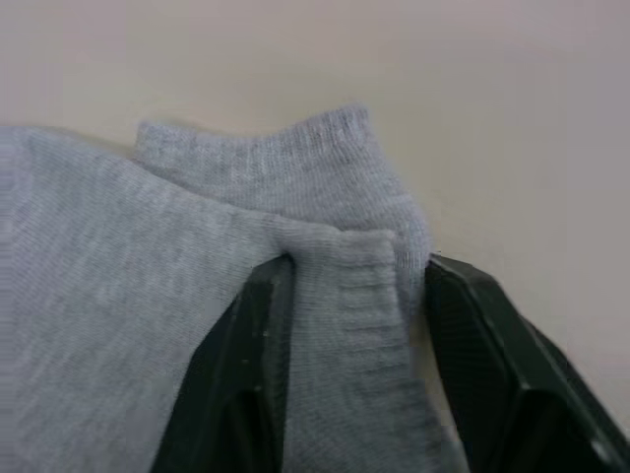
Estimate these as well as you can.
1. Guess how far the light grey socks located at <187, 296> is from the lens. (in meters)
0.094 m
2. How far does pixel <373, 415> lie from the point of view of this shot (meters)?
0.080 m
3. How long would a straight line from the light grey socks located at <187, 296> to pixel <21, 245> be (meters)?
0.049 m
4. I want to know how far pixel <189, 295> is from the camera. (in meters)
0.094 m
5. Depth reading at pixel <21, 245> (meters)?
0.101 m
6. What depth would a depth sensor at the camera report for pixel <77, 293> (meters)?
0.096 m
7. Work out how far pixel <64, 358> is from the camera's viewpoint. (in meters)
0.091 m
